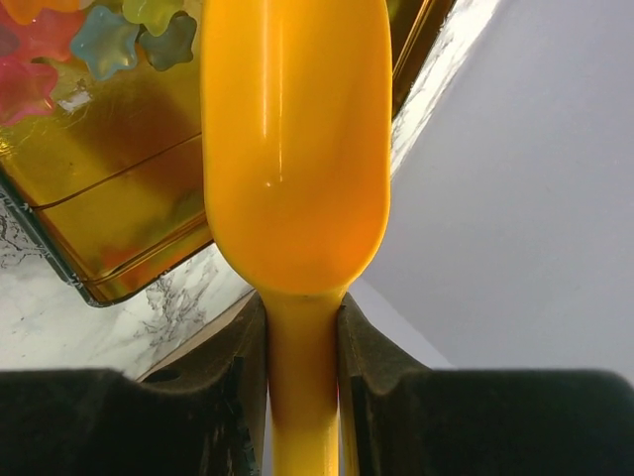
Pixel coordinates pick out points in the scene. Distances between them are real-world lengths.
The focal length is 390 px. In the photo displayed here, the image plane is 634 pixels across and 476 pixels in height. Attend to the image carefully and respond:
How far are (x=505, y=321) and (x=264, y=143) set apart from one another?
1.953 ft

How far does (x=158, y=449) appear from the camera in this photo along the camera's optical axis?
0.054 metres

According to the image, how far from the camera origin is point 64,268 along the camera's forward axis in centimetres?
10.5

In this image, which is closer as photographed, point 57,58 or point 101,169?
point 57,58

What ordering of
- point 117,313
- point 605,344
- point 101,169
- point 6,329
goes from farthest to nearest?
point 605,344 > point 117,313 > point 6,329 > point 101,169

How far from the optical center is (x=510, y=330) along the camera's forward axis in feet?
2.002

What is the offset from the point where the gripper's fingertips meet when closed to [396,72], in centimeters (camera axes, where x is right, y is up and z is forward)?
(4.4, 10.3, 4.2)

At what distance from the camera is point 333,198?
0.424 feet

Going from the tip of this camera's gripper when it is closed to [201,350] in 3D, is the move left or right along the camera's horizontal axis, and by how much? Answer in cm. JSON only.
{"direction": "left", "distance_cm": 2.0}

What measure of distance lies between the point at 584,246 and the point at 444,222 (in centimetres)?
18.6

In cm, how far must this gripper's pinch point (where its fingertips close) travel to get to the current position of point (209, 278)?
19.8

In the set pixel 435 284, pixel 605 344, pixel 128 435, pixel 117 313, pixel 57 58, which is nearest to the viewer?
pixel 128 435

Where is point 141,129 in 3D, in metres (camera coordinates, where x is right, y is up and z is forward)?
(-0.069, 0.043, 0.149)

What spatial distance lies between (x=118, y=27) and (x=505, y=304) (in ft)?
2.002

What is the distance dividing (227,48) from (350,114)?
4.2cm

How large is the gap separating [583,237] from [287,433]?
476 mm

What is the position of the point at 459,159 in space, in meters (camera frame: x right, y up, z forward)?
(0.187, 0.110, 0.520)

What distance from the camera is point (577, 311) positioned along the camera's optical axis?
0.514m

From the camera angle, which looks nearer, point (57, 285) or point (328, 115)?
point (328, 115)

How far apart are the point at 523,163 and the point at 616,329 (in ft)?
0.809

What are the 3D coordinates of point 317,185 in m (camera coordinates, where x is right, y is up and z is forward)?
(-0.001, 0.018, 0.129)

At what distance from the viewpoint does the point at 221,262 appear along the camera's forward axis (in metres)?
0.320

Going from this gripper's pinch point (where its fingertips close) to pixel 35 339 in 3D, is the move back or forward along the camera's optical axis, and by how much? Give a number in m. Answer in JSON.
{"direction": "forward", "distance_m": 0.055}

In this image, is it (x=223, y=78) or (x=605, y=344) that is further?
(x=605, y=344)

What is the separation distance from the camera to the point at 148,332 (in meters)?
0.310

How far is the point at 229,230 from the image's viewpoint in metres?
0.122

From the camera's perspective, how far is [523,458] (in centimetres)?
2.9
